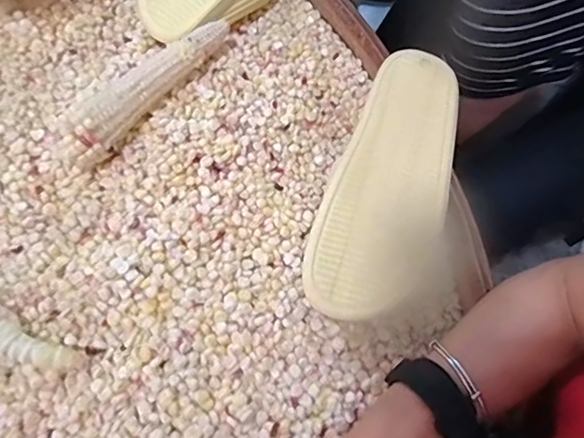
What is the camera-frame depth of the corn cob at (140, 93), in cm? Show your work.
Edges: (70, 167), (221, 19)
True size across the line of sight ≈ 18.9 cm
Apparent size = √((221 − 70)² + (167 − 19)²) = 211 px
Focal length ≈ 480 px
Distance from the camera = focal length × true size ÷ apparent size = 480 × 18.9 ÷ 211 = 43.0 cm
